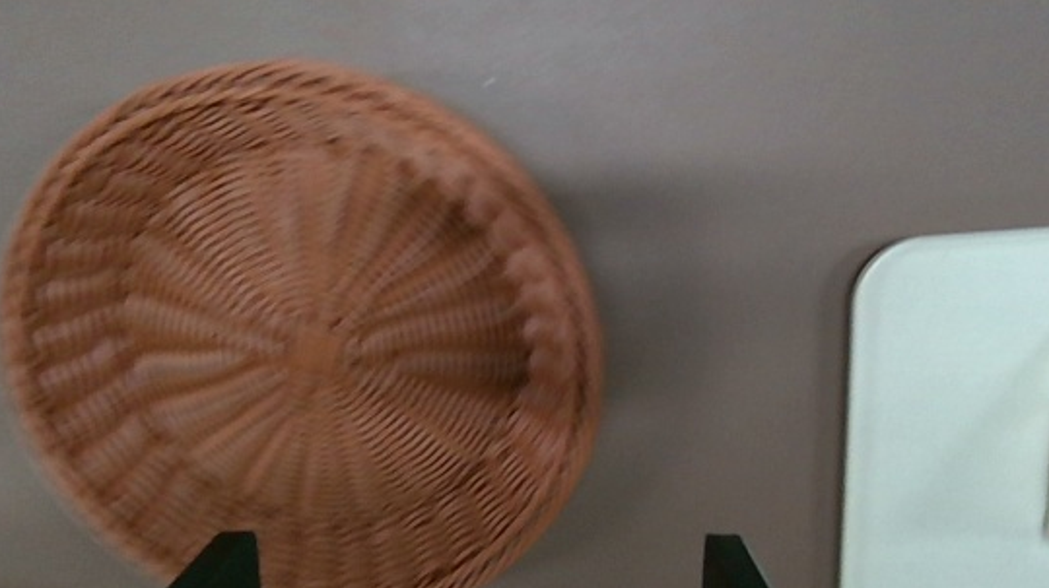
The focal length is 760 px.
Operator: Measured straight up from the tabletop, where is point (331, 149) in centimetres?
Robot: 1.8 centimetres
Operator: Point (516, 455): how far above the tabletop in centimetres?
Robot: 2.8 centimetres
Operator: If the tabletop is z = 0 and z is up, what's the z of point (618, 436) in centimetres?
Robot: 0.0 centimetres
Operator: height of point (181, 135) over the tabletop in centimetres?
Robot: 4.1 centimetres
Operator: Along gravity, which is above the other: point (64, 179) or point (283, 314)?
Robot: point (64, 179)
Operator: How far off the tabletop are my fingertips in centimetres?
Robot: 25.6 centimetres
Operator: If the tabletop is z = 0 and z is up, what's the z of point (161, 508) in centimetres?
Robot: 3.1 centimetres
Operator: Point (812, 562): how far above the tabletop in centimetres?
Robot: 0.0 centimetres
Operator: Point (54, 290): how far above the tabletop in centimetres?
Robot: 4.2 centimetres
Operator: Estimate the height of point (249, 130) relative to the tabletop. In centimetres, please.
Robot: 3.2 centimetres
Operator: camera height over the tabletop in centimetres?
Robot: 39.8 centimetres
